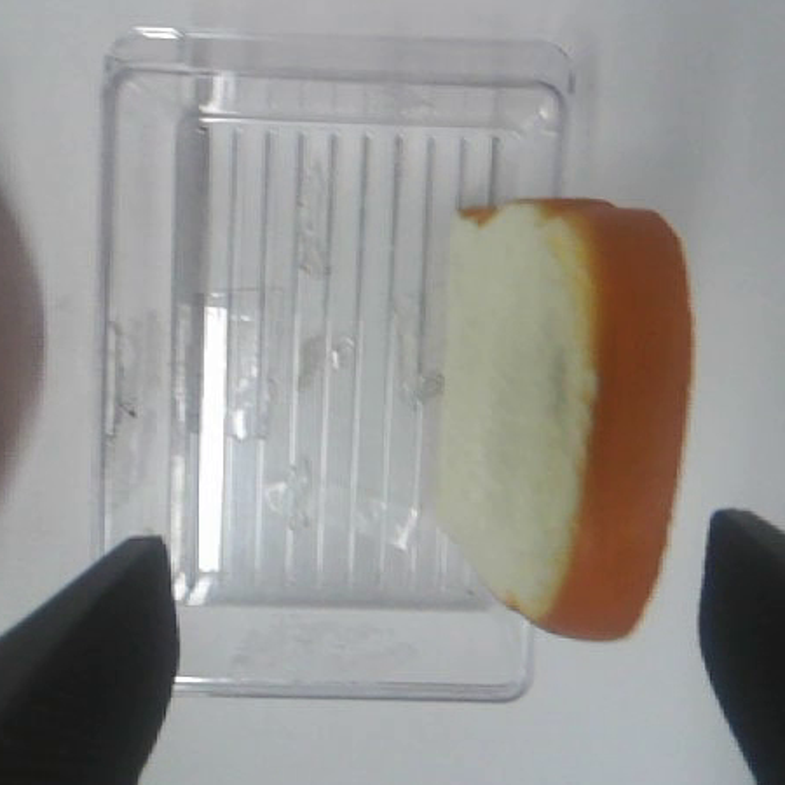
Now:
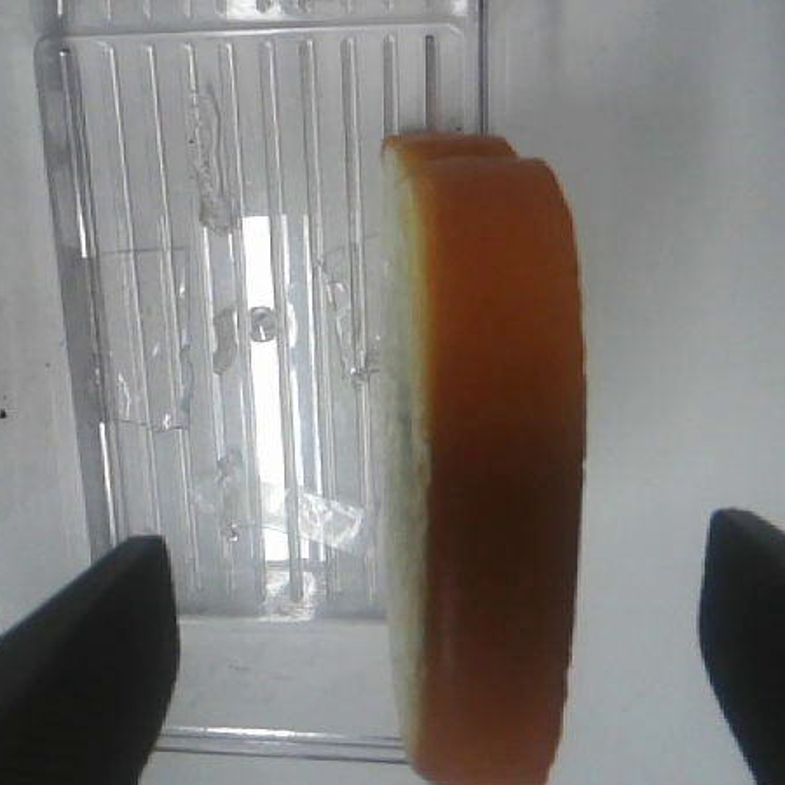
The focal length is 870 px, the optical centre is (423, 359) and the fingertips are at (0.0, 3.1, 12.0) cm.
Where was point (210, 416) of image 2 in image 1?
[287, 428]
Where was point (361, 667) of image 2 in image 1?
[408, 640]
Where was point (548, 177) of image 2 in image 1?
[657, 217]
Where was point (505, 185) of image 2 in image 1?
[637, 225]
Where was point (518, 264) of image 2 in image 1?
[654, 272]
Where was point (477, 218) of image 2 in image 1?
[625, 244]
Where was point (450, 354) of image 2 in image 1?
[614, 326]
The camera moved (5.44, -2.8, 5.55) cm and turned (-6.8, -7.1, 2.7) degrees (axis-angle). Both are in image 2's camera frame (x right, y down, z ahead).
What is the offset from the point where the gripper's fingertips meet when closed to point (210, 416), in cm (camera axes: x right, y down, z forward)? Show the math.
Match in image 1: (287, 428)
Lens distortion: small
With the camera's turn undone = (287, 428) rotated by (6.8, 7.1, -2.7) degrees = (397, 328)
Shift in x = 397 - 210 = 187 px
Pixels from centre = 397 - 423 = -26 px
Depth = (focal length * move right - pixels from centre * move ahead) / shift = (870 * 5.44 - (-26) * 5.55) / 187 = (4732.8 - (-144.3)) / 187 = 4877.1 / 187 = 26.1 cm
Right of the camera = (x - centre x) * depth / focal length = (210 - 423) * 26.1 / 870 = -6.4 cm
Down from the camera = (y - centre y) * depth / focal length = (416 - 359) * 26.1 / 870 = 1.7 cm
Offset = (right, down, depth) - fingertips = (-6.4, 1.7, 26.1) - (0.0, 3.1, 12.0) = (-6.4, -1.4, 14.1) cm
Between the fingers? no
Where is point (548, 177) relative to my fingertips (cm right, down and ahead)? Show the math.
Match in image 1: (657, 217)
Lens distortion: small
With the camera's turn undone = (657, 217) rotated by (6.8, 7.1, -2.7) degrees = (776, 85)
Shift in x = 776 - 548 = 228 px
Pixels from centre = 776 - 423 = 353 px
Depth = (focal length * move right - pixels from centre * move ahead) / shift = (870 * 5.44 - 353 * 5.55) / 228 = (4732.8 - 1959.15) / 228 = 2773.65 / 228 = 12.2 cm
Right of the camera = (x - centre x) * depth / focal length = (548 - 423) * 12.2 / 870 = 1.8 cm
Down from the camera = (y - centre y) * depth / focal length = (177 - 359) * 12.2 / 870 = -2.6 cm
Offset = (right, down, depth) - fingertips = (1.8, -2.6, 12.2) - (0.0, 3.1, 12.0) = (1.8, -5.7, 0.2) cm
Between the fingers? no
